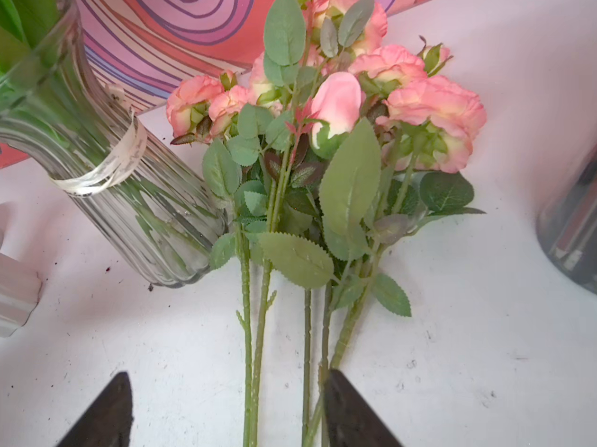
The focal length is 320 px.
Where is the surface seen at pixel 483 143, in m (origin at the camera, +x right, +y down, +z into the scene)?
(0.150, -0.064, 0.306)

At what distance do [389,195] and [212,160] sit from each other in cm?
15.3

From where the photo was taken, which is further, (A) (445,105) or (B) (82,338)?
(B) (82,338)

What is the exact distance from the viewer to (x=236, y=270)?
0.30 meters

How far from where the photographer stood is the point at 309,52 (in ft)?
0.92

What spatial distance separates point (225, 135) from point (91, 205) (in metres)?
0.16

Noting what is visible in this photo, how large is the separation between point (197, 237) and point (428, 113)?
0.20 m

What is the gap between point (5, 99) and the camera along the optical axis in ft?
0.40

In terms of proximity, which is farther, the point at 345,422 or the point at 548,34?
the point at 548,34

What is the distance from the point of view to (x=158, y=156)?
0.723 ft

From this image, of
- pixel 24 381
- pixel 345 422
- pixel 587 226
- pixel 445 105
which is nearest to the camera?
pixel 345 422

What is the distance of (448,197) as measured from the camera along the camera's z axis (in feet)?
0.89

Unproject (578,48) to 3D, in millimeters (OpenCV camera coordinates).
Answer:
(237, -144, 331)

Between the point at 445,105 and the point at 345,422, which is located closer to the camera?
the point at 345,422

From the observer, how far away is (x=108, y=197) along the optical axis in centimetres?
19.5

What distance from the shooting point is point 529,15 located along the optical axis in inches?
14.36

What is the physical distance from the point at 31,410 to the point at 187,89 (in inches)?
13.51

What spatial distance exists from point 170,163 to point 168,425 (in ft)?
0.64

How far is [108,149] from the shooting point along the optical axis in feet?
0.59

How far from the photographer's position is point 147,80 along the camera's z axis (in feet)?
1.50

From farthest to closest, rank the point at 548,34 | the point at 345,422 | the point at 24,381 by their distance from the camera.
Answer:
1. the point at 548,34
2. the point at 24,381
3. the point at 345,422

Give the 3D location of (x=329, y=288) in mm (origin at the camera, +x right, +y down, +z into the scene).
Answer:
(19, 45, 248)

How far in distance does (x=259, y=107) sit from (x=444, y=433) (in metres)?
0.27
